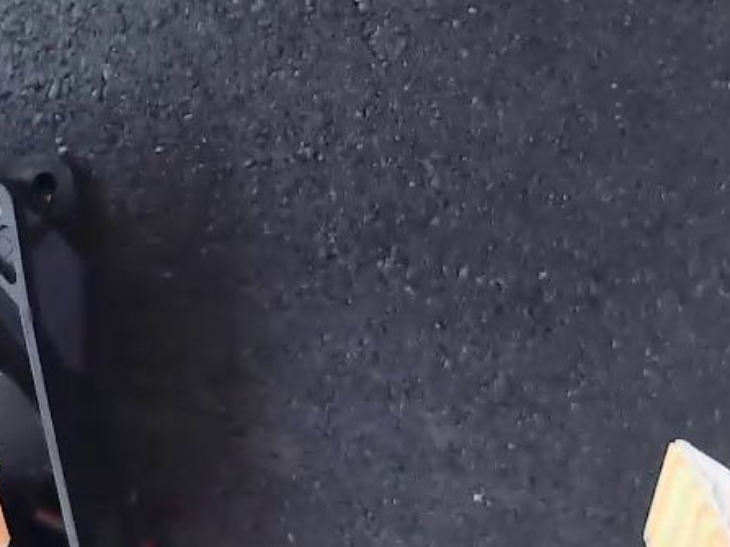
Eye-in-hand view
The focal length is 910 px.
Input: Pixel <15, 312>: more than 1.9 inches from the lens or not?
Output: yes
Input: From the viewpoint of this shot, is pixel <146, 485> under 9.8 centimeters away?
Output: no
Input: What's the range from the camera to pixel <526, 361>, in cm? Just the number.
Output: 15.0
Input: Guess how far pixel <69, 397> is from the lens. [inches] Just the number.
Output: 5.0
